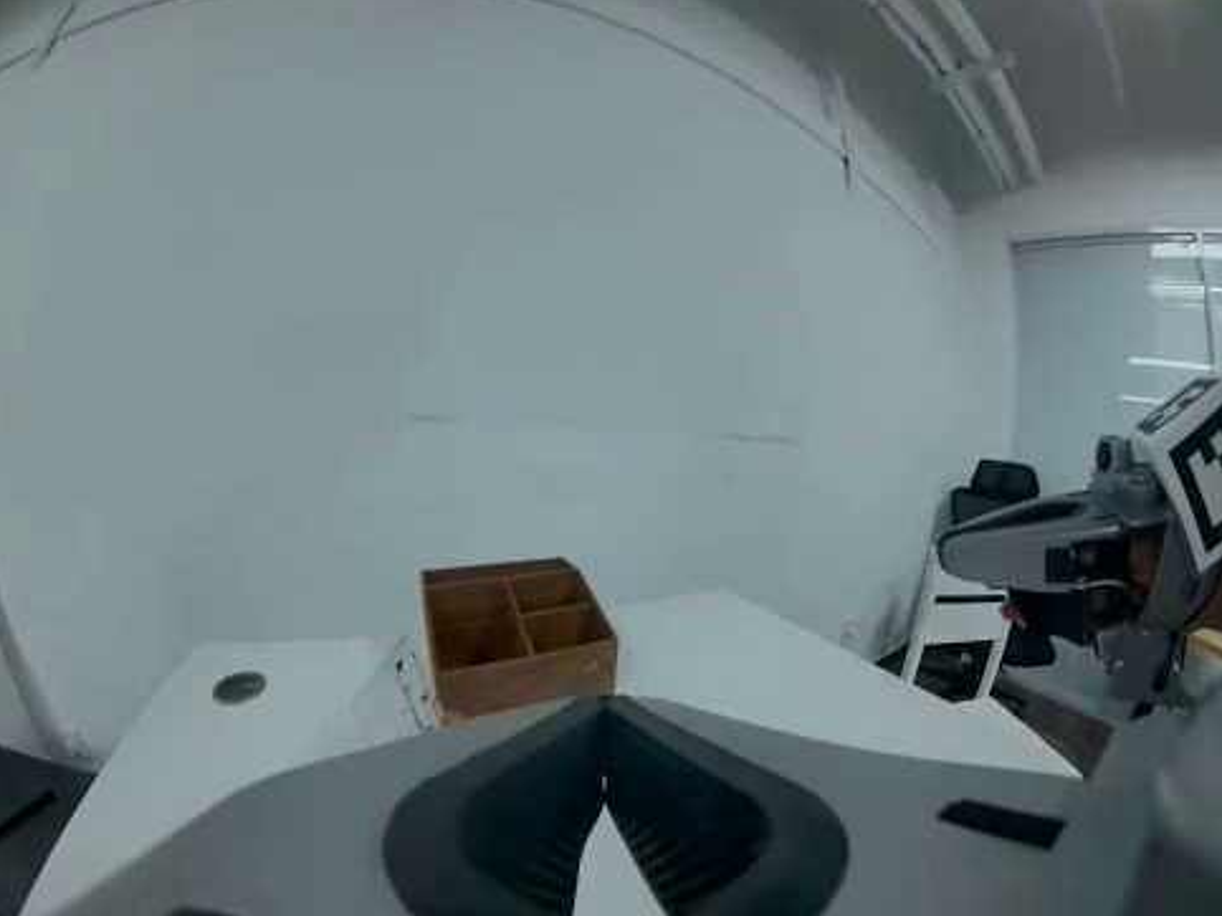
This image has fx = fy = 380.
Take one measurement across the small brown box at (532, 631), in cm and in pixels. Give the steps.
Real size ≈ 21.0 cm
Edges: (431, 647), (606, 621)
Size in the image = √((606 − 431)² + (647 − 621)²) = 177 px
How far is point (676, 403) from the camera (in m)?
0.855
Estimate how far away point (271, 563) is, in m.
0.565
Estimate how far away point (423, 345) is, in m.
0.614
